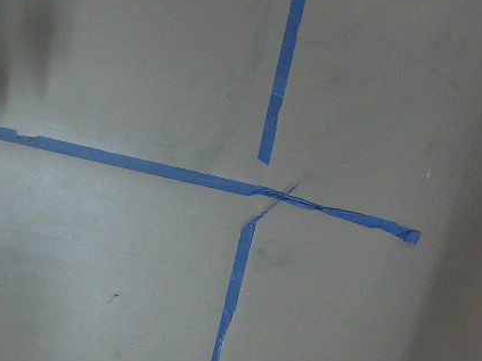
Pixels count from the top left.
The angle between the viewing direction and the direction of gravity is 8°.
